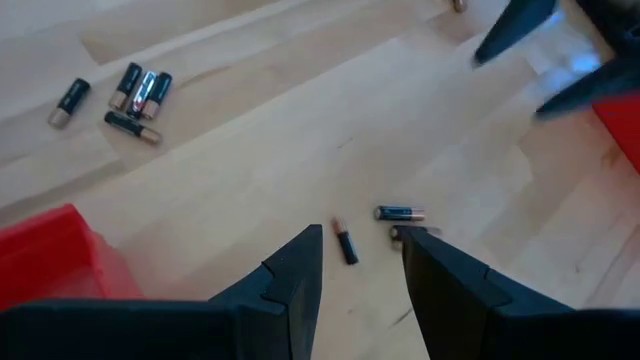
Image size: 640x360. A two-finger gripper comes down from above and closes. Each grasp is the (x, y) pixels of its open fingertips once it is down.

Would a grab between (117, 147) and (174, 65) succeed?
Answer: Yes

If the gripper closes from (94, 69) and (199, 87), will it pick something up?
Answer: Yes

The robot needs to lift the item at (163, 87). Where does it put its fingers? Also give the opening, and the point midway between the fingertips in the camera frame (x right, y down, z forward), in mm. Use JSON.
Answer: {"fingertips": [[103, 133], [175, 72]], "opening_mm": 80, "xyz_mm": [-154, -69, 272]}

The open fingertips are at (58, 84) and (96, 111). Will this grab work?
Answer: Yes

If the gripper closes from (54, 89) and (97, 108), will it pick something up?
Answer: Yes

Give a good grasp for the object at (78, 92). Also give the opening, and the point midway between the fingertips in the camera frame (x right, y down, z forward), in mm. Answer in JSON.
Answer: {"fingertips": [[51, 94], [92, 115]], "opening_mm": 33, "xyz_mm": [-200, -63, 255]}

